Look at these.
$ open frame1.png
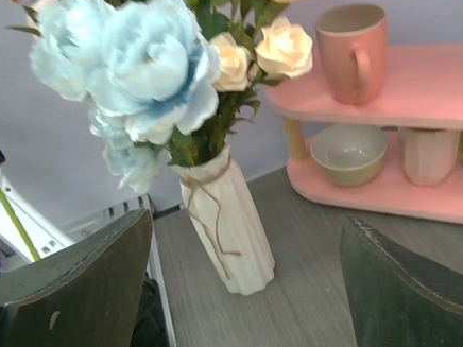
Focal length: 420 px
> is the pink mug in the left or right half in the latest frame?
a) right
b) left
a
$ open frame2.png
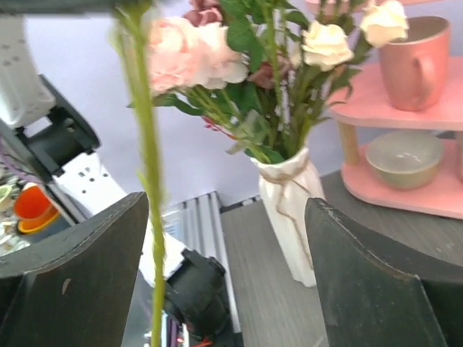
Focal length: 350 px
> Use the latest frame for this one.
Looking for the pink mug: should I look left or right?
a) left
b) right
b
